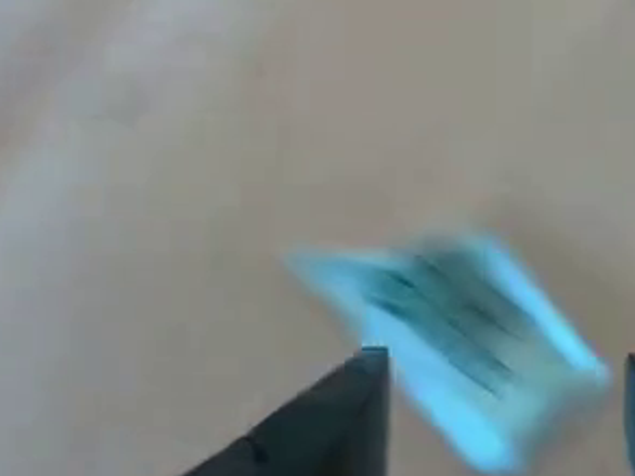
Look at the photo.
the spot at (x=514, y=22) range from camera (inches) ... 5.9
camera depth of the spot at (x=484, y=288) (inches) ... 5.5
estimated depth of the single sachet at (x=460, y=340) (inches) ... 5.4
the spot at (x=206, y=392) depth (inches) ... 5.6
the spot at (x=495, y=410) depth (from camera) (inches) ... 5.3
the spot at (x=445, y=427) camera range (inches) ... 5.3
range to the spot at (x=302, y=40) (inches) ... 6.0
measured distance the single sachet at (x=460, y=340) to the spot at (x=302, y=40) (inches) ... 2.8
